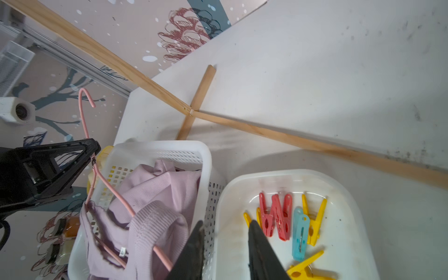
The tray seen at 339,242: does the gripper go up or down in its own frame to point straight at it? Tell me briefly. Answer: The gripper should go down.
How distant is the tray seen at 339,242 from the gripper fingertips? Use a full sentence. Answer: The tray seen at 339,242 sits 17.7 cm from the gripper's fingertips.
